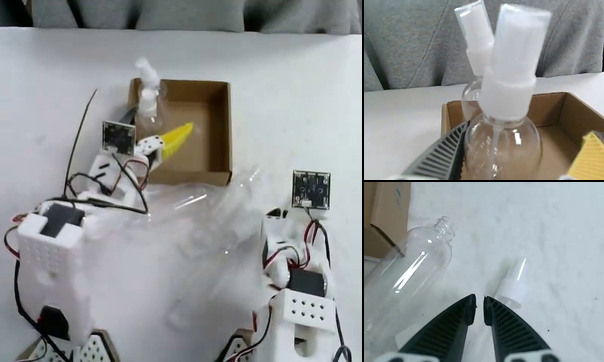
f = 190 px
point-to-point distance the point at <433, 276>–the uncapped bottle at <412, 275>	1.9 cm
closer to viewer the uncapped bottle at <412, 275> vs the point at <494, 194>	The uncapped bottle at <412, 275>
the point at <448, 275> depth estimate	18.0 cm
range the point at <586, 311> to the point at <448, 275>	13.6 cm
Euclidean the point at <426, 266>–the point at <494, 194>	11.2 cm
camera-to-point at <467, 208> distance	20.6 cm
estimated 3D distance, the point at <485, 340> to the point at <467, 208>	13.7 cm
